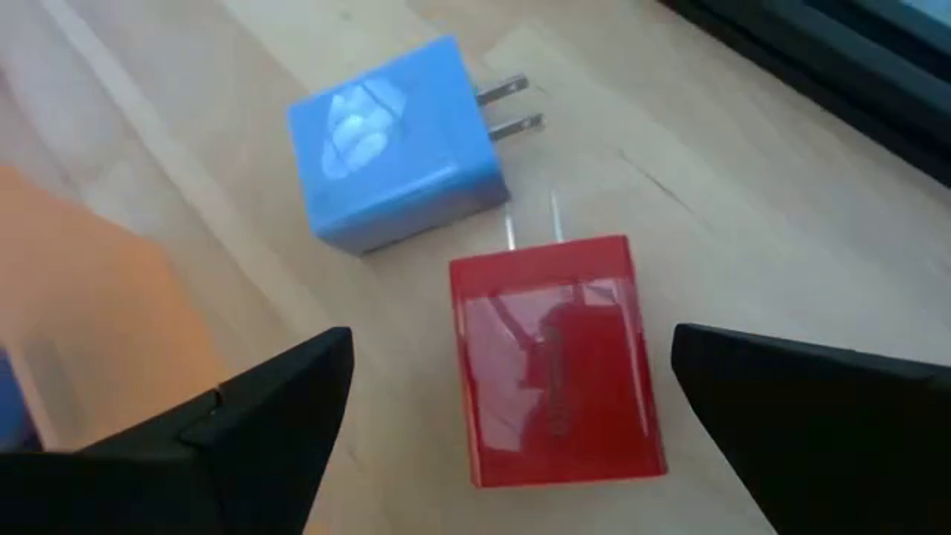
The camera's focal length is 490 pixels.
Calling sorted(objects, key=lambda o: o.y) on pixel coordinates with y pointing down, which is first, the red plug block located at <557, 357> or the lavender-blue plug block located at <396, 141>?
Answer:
the lavender-blue plug block
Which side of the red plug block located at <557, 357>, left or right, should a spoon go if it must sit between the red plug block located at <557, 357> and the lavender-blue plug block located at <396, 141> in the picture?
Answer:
left
